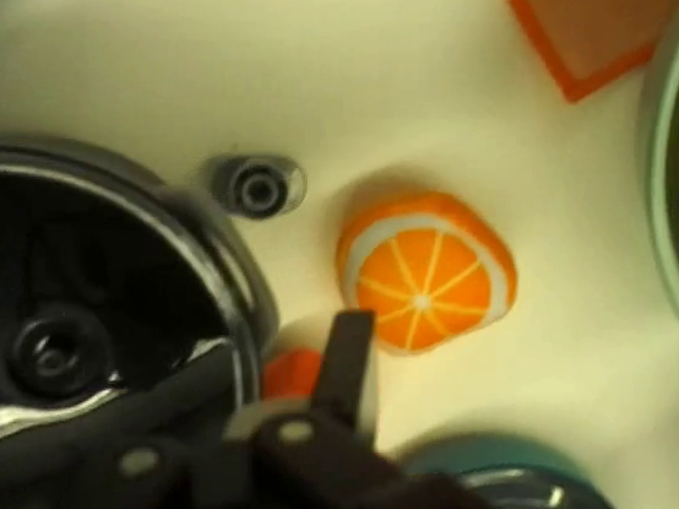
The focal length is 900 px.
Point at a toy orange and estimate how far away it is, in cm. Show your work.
Position in the image: (423, 259)
Opposite edges: (346, 300), (498, 237)
Size in pixels = sqrt((498 - 346)^2 + (300 - 237)^2) = 165 px
Actual size: about 5.3 cm
Distance = focal length * actual size / size in pixels = 900 * 5.3 / 165 = 28.9 cm
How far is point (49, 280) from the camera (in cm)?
20.7
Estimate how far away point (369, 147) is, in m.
0.308
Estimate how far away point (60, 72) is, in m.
0.280
